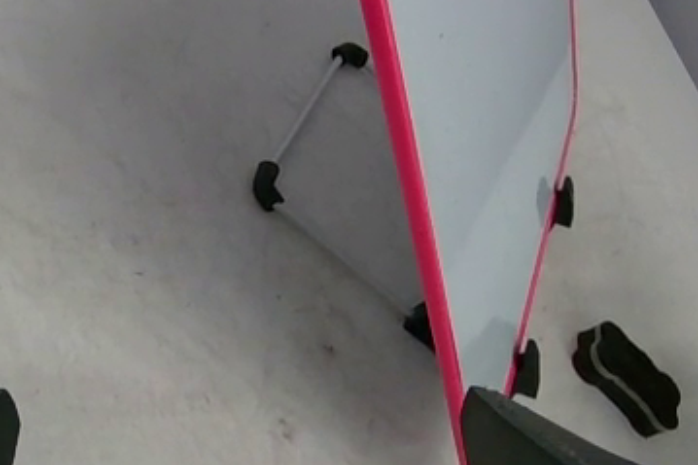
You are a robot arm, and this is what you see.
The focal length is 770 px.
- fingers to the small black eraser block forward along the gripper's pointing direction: 177 mm
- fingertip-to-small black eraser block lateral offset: 213 mm to the right
